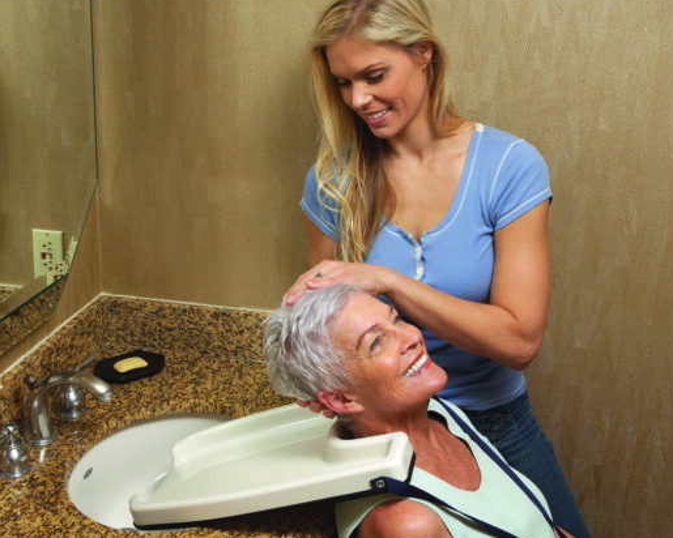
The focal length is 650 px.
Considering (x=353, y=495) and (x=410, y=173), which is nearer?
(x=353, y=495)

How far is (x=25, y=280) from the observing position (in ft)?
4.82

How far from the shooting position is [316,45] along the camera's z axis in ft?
4.77

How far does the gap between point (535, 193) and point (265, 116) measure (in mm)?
767

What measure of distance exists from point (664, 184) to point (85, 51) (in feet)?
5.05

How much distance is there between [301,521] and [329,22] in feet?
3.37

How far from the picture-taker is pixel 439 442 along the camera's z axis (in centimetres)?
134

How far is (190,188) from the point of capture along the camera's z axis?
1.87 meters

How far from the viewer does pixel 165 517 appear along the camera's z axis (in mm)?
1199

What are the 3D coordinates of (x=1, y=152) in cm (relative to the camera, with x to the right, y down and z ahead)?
(-69, -24, 135)

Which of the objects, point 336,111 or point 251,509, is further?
point 336,111

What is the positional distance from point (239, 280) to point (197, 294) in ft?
0.46

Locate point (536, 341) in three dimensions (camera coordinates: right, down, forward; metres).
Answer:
(0.45, 0.16, 1.44)

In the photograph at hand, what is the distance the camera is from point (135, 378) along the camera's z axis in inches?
69.3

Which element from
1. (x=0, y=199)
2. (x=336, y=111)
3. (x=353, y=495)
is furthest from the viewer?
(x=336, y=111)

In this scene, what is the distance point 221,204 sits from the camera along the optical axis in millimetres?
1867

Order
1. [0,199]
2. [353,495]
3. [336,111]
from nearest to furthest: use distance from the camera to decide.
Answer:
[353,495], [0,199], [336,111]

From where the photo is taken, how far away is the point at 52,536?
1.19 m

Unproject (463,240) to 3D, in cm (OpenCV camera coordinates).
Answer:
(28, -6, 146)

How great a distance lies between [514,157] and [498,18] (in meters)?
0.41

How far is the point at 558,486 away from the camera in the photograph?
1.59 metres

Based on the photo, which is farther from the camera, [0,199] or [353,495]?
[0,199]

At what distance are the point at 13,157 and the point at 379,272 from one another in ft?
2.68
